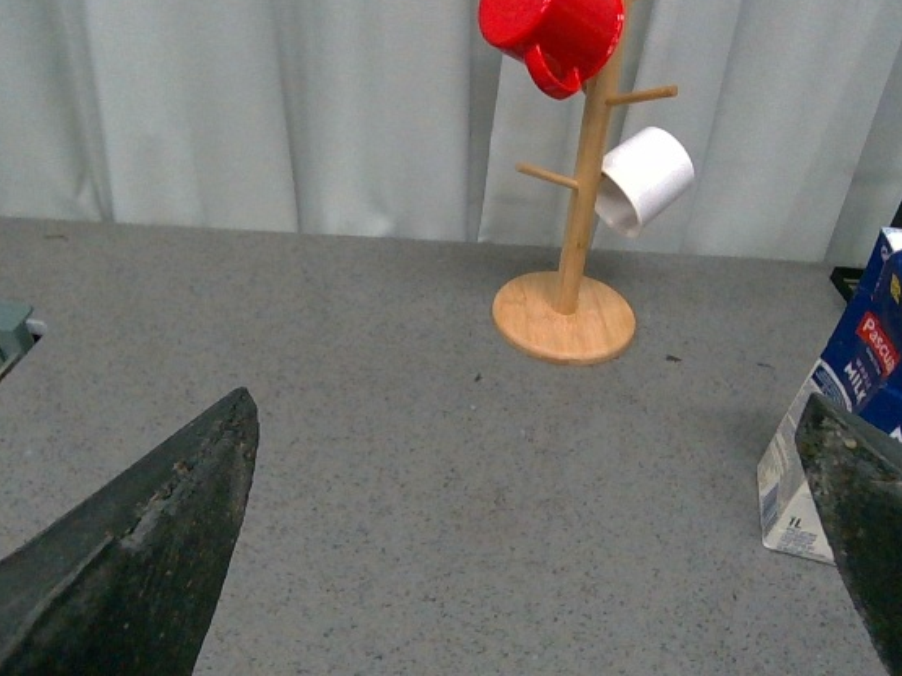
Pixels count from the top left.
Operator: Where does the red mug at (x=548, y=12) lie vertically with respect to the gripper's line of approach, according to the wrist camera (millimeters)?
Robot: up 20 mm
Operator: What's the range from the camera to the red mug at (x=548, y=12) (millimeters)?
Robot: approximately 386 mm
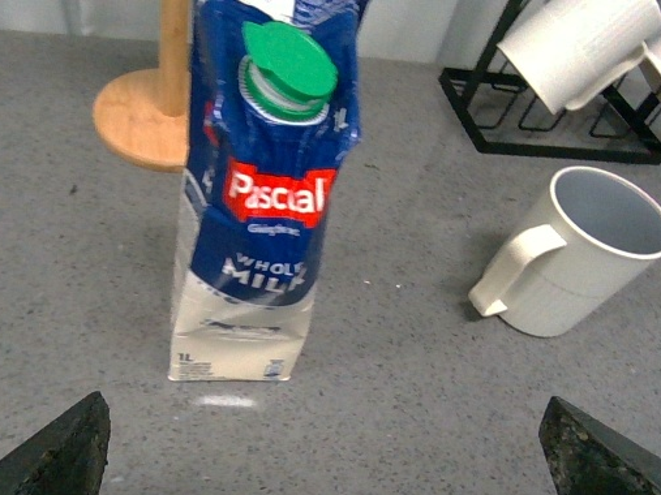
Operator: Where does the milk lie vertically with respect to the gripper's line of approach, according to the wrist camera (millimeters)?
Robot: up 5 mm
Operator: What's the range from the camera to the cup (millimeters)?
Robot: approximately 310 mm
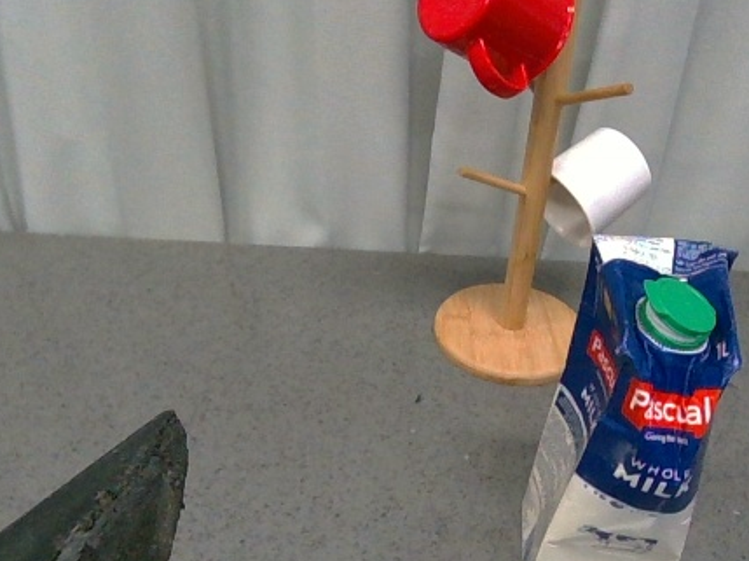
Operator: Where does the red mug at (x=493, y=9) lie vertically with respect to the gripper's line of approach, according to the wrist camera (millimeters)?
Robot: up 20 mm
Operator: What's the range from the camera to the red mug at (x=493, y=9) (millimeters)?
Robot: approximately 387 mm
